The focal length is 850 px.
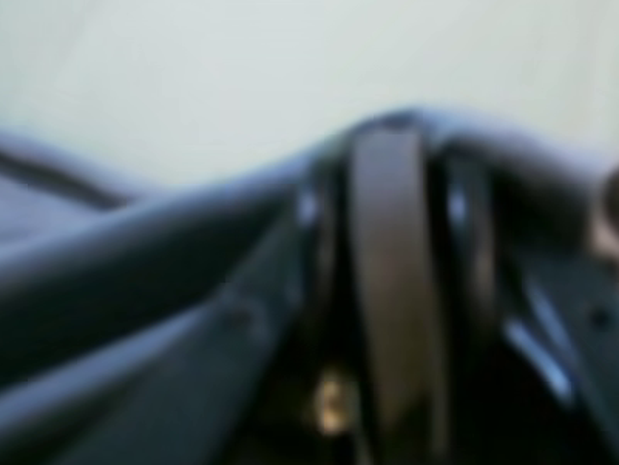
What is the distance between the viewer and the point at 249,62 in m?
0.386

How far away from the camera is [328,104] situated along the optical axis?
365 mm

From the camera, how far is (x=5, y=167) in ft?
1.241

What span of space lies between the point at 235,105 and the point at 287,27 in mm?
49

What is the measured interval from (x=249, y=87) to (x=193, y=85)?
0.082 ft

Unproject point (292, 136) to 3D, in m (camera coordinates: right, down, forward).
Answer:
(-0.005, -0.040, 0.359)

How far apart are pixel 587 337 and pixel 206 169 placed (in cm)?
29.3

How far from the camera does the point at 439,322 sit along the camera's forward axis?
0.095m

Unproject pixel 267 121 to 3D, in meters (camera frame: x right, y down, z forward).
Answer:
(-0.016, -0.047, 0.366)

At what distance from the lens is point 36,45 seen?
16.28 inches

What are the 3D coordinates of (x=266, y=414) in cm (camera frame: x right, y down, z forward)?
(-0.4, 1.6, 7.7)

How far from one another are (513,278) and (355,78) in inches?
11.44

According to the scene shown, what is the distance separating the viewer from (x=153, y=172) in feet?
1.190

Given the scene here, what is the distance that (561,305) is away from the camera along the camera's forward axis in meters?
0.080

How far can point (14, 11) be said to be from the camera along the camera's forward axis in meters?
0.427

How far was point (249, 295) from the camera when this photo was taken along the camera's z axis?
88 millimetres
